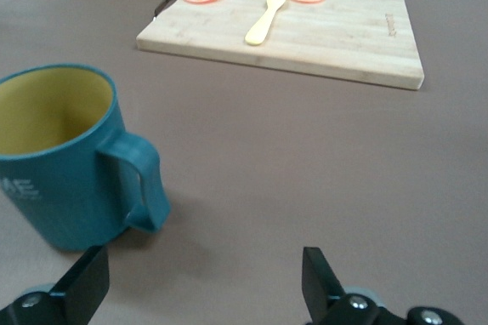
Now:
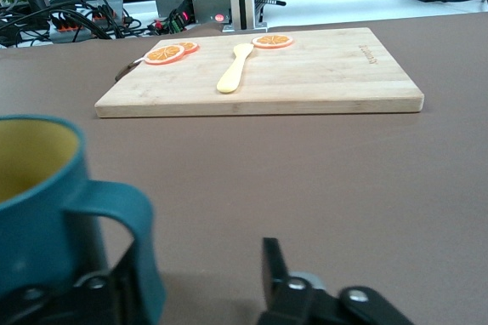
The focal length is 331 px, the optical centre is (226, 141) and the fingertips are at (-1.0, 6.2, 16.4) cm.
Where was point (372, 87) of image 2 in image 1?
[382, 60]
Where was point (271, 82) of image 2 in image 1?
[294, 40]
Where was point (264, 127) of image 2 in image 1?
[280, 82]
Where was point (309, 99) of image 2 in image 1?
[323, 63]
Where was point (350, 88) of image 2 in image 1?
[362, 58]
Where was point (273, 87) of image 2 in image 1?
[295, 45]
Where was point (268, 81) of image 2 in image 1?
[291, 38]
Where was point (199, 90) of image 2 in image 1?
[229, 38]
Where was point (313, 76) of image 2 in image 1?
[333, 40]
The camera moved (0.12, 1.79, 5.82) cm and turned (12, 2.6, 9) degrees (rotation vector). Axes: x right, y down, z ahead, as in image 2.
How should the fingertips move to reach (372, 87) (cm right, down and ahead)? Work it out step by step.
In image 1: (382, 60)
Lens distortion: small
With the camera's turn undone = (382, 60) rotated by (-12, -2.6, -9) degrees = (351, 111)
Parallax in y = 111 - 87 = 24 px
Pixels from centre = 111 - 141 = -30 px
Depth = (focal length * move down - pixels from centre * move ahead) / parallax = (331 * 1.79 - (-30) * 5.82) / 24 = (592.49 - (-174.6)) / 24 = 767.09 / 24 = 32.0 cm
Right of the camera ~ 14.3 cm
Down from the camera ~ -5.3 cm
From the fingertips = (right, down, depth) - fingertips = (14.3, -5.3, 32.0) - (-1.0, 6.2, 16.4) = (15.3, -11.5, 15.6) cm
Is that point where the fingertips would close? no
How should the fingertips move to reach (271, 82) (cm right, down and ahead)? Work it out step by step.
In image 1: (294, 40)
Lens distortion: small
With the camera's turn undone = (294, 40) rotated by (-12, -2.6, -9) degrees = (265, 105)
Parallax in y = 105 - 82 = 23 px
Pixels from centre = 105 - 141 = -36 px
Depth = (focal length * move down - pixels from centre * move ahead) / parallax = (331 * 1.79 - (-36) * 5.82) / 23 = (592.49 - (-209.52)) / 23 = 802.01 / 23 = 34.9 cm
Right of the camera = (x - centre x) * depth / focal length = (271 - 226) * 34.9 / 331 = 4.7 cm
Down from the camera = (y - centre y) * depth / focal length = (82 - 141) * 34.9 / 331 = -6.2 cm
From the fingertips = (right, down, depth) - fingertips = (4.7, -6.2, 34.9) - (-1.0, 6.2, 16.4) = (5.7, -12.4, 18.5) cm
Is that point where the fingertips would close? no
